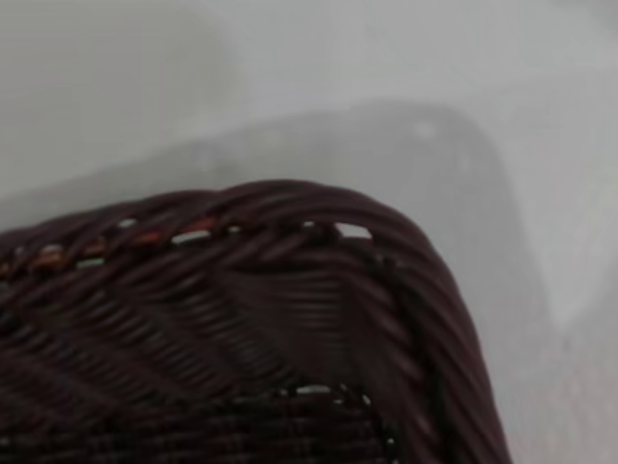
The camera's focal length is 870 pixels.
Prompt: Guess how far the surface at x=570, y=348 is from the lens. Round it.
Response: approximately 30 cm

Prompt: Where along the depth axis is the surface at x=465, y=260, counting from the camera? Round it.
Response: approximately 30 cm

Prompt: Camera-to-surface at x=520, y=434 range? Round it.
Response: approximately 30 cm

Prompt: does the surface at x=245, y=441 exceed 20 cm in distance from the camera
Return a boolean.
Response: true

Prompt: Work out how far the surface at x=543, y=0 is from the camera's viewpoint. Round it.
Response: approximately 30 cm

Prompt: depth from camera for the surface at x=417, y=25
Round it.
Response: approximately 31 cm

